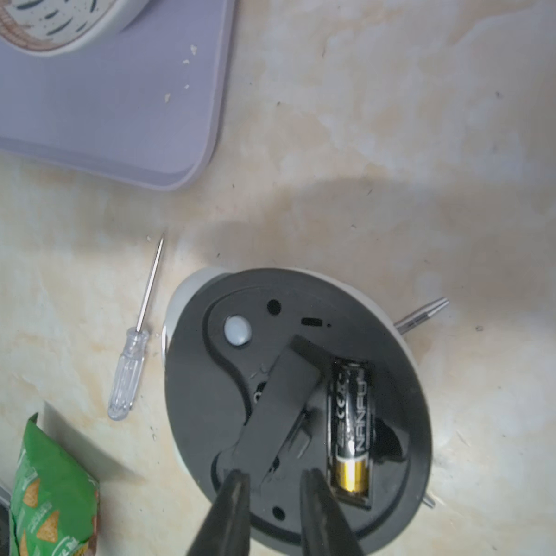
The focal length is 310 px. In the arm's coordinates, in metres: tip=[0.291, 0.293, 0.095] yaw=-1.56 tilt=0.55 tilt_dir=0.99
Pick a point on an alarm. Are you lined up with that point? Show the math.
Alarm: at (199, 409)
Going straight down, the gripper lands at: (310, 424)
Gap right in the image ≈ -0.050 m
Gap up in the image ≈ -0.004 m
Image right, in the arm's axes = (cos(yaw), sin(yaw)) = (cos(-1.56), sin(-1.56)) = (0.011, -1.000)
Image up, in the arm's axes = (-sin(yaw), cos(yaw)) = (1.000, 0.011)
Move = gap right × image right + gap up × image up = -0.050 × (0.011, -1.000) + (-0.004) × (1.000, 0.011) = (-0.005, 0.050) m
Target = tip + move = (0.291, 0.293) + (-0.005, 0.050) = (0.286, 0.343) m
Length of the move = √((-0.005)² + 0.050²) = 0.050 m
Lined up (within 0.02 m)? 0.050 ≥ 0.02, so no
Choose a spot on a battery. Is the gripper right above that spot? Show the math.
Battery: at (351, 424)
Going straight down, the gripper lands at: (310, 424)
Gap right in the image ≈ 0.016 m
Gap up in the image ≈ 0.005 m
Image right, in the arm's axes = (cos(yaw), sin(yaw)) = (cos(-1.56), sin(-1.56)) = (0.011, -1.000)
Image up, in the arm's axes = (-sin(yaw), cos(yaw)) = (1.000, 0.011)
Move = gap right × image right + gap up × image up = 0.016 × (0.011, -1.000) + 0.005 × (1.000, 0.011) = (0.005, -0.016) m
Target = tip + move = (0.291, 0.293) + (0.005, -0.016) = (0.296, 0.277) m
Length of the move = √(0.005² + (-0.016)²) = 0.017 m
Lined up (within 0.02 m)? 0.017 < 0.02, so yes
